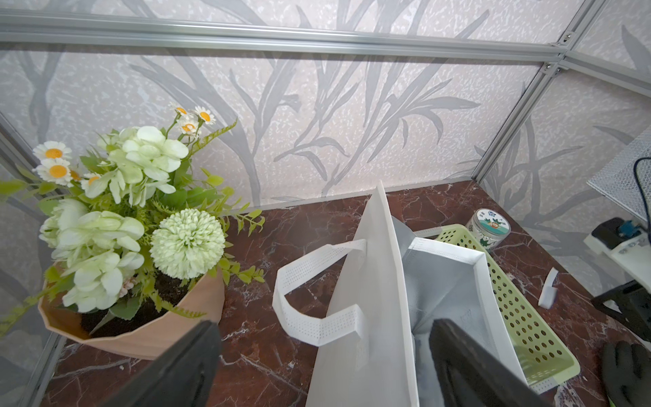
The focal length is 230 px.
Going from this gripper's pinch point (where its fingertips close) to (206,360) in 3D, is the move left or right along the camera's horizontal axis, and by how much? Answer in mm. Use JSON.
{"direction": "left", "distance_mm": 45}

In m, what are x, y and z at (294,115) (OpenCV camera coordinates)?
(-0.068, -0.189, 0.533)

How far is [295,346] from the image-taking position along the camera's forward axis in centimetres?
42.4

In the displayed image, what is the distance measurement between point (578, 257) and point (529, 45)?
0.548 metres

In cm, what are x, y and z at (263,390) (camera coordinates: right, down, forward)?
(-9.9, 29.2, 37.6)

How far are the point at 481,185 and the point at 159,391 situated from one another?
3.371 ft

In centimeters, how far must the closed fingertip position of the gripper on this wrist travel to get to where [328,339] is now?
9.9

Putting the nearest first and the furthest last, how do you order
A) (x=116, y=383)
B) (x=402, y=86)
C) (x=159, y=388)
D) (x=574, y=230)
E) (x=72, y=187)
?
1. (x=159, y=388)
2. (x=72, y=187)
3. (x=116, y=383)
4. (x=402, y=86)
5. (x=574, y=230)

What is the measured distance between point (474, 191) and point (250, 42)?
2.615 feet

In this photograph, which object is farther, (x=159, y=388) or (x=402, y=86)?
(x=402, y=86)

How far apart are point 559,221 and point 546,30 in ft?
1.587

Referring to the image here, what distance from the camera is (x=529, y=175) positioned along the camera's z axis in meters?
0.721

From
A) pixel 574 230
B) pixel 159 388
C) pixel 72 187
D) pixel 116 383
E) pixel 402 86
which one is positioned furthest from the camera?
pixel 574 230

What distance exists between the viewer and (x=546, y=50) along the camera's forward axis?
57.0cm

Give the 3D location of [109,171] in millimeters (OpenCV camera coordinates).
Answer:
(-204, -28, 216)

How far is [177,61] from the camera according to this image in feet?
1.323

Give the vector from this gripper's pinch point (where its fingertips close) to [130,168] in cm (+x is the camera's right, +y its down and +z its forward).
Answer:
(-17.7, -7.9, 11.3)

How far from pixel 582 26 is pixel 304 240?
0.841 meters

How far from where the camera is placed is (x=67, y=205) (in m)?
0.206

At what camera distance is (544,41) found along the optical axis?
0.587m

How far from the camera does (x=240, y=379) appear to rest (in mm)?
383

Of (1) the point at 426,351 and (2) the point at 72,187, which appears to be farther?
(1) the point at 426,351

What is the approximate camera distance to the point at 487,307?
256mm

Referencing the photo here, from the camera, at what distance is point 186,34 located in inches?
14.25

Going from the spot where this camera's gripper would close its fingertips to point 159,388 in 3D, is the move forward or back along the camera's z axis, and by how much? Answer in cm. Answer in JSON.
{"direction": "back", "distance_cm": 3.1}

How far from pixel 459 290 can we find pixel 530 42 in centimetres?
65.6

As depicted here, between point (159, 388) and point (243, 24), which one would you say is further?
point (243, 24)
